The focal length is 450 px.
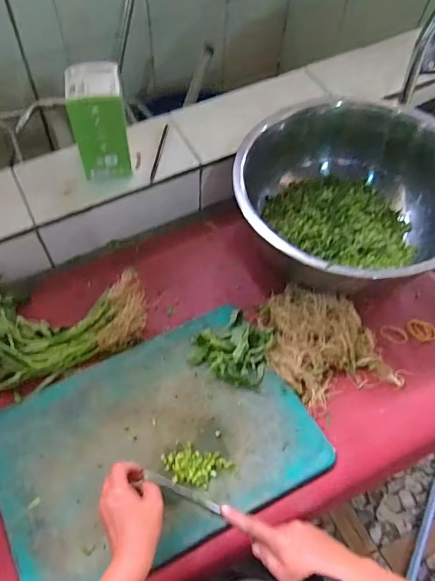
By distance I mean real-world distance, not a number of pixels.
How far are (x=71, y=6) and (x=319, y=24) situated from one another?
0.860 metres

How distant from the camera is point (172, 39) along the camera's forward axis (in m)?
1.668

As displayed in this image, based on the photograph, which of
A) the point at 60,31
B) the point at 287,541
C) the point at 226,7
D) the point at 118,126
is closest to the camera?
the point at 287,541

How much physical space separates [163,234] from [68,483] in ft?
1.492

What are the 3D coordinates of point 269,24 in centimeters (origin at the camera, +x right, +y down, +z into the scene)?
(18.7, -99.9, 182.6)

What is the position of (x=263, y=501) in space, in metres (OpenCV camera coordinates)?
(0.061, 0.284, 0.582)

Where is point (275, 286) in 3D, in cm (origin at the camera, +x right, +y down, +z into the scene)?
(9.5, -0.3, 76.3)

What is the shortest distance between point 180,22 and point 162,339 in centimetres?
136.7

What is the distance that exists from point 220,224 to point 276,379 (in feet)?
1.005

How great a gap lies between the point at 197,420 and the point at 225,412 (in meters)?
0.044

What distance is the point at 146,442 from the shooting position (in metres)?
0.620

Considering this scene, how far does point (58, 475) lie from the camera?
23.31 inches

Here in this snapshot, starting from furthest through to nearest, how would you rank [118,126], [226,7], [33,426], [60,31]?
[226,7], [60,31], [118,126], [33,426]

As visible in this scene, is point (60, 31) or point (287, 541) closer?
point (287, 541)

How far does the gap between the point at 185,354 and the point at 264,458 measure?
0.194 m

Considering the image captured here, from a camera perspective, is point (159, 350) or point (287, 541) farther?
point (159, 350)

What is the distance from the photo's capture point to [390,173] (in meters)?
0.796

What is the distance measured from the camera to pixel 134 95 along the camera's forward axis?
1690 mm

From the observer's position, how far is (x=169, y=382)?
667 millimetres

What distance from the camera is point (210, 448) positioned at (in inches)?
24.38

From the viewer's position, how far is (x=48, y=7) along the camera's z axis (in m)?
1.418

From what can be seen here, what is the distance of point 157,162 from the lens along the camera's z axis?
31.46 inches

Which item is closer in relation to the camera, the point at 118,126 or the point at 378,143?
the point at 118,126
